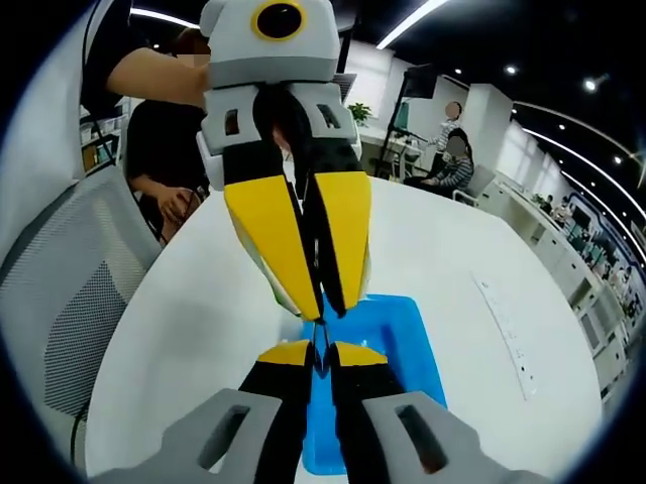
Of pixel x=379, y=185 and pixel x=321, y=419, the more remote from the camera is pixel x=379, y=185.
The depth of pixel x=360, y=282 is 6.7 centimeters.
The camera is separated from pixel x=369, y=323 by 23.5 centimeters.
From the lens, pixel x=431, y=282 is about 33.0 centimeters away.
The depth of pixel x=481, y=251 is 46.3 centimeters.
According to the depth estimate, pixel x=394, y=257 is 36.5 centimeters from the camera.
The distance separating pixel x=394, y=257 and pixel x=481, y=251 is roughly 31.9 centimeters.
